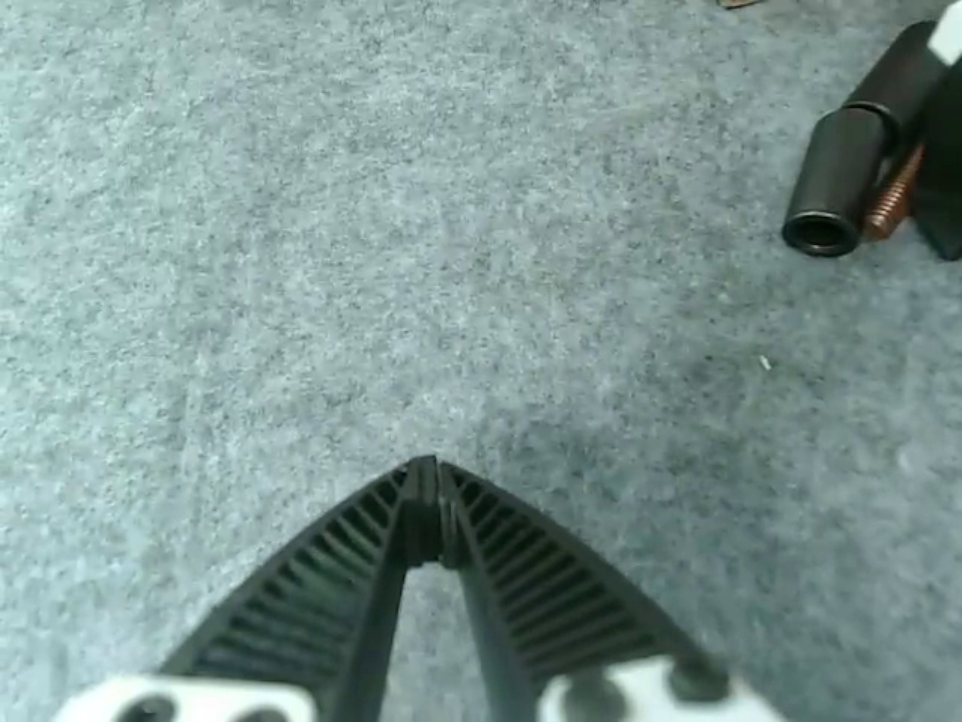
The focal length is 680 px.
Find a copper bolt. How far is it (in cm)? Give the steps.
Pixel: (890, 209)
Endpoints: (875, 238), (924, 152)
Span in pixels = sqrt((924 - 875)**2 + (238 - 152)**2) = 99 px
Physical span ~ 2.6 cm
Depth = focal length * physical span / span in pixels = 680 * 2.6 / 99 = 17.9 cm
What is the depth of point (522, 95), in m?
0.204
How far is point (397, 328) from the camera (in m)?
0.182
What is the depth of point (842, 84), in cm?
19.5
